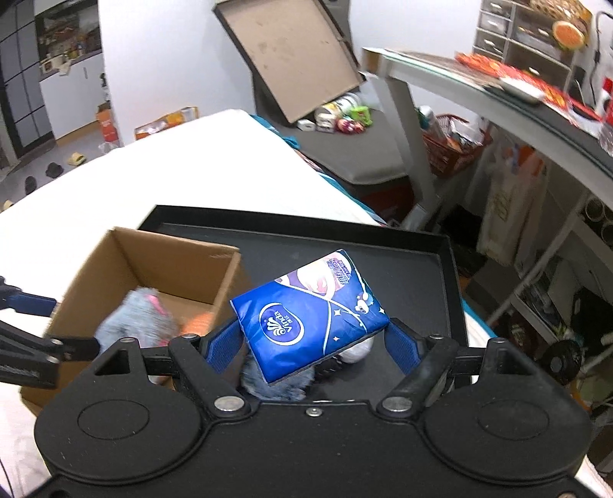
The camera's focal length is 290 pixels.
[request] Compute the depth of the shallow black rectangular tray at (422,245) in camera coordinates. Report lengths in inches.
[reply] 14.1
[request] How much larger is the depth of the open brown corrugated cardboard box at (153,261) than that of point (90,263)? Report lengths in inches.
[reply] 1.8
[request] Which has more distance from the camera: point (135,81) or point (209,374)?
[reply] point (135,81)
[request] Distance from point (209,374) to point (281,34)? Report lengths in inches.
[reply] 34.2
